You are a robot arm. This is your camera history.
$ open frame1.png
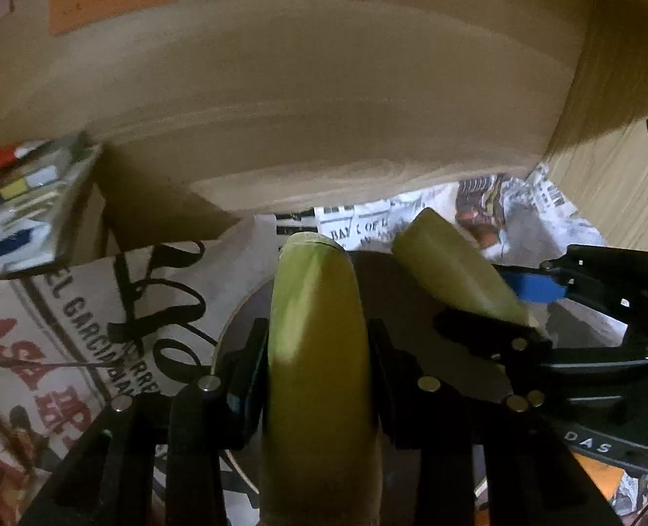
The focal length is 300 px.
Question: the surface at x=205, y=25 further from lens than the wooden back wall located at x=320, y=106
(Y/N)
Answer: N

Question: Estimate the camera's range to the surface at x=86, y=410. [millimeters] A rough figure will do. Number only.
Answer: 134

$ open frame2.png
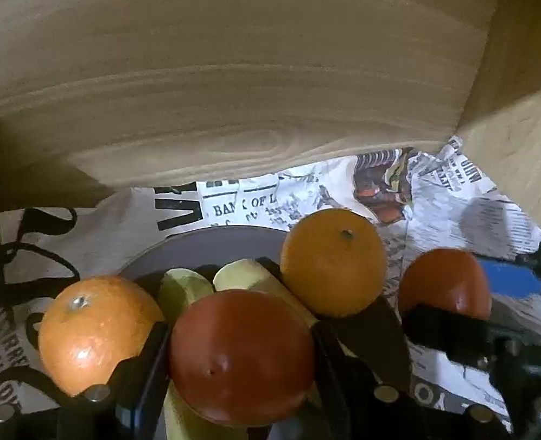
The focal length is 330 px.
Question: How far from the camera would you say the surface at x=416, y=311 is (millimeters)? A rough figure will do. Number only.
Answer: 118

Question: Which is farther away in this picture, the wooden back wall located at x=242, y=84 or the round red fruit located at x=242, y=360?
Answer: wooden back wall

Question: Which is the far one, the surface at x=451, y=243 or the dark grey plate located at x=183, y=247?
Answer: surface at x=451, y=243

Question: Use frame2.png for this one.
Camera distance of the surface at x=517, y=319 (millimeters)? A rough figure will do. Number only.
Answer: 233

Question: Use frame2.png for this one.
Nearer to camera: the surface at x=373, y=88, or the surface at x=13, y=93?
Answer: surface at x=13, y=93

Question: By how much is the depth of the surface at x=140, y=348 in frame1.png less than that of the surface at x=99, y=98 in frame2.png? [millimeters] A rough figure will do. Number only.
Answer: 35

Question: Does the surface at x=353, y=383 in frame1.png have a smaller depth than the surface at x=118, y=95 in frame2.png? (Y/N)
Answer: Y

